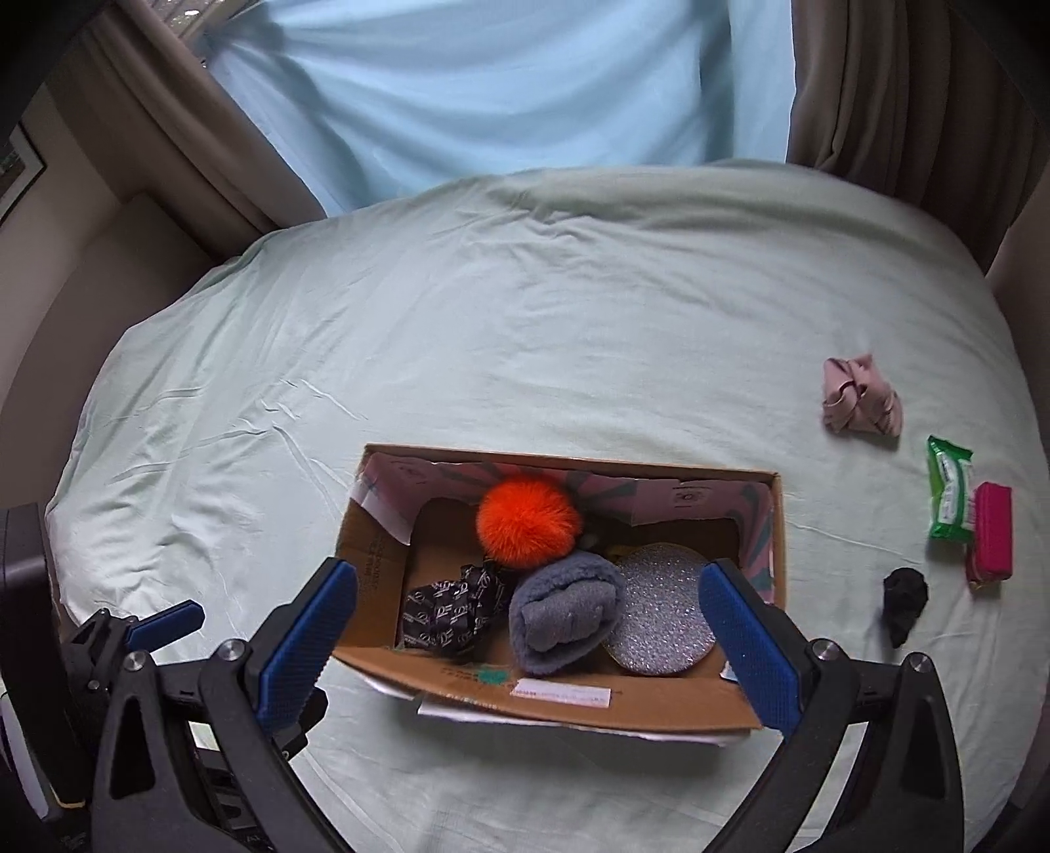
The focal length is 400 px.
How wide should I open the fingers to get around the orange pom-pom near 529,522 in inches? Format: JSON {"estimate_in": 2.8}
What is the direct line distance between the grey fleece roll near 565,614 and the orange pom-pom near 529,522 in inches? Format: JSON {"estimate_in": 2.6}
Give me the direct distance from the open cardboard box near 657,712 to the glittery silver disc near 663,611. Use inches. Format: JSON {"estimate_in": 3.7}
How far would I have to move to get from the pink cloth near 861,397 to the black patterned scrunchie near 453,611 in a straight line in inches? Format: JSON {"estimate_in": 16.1}
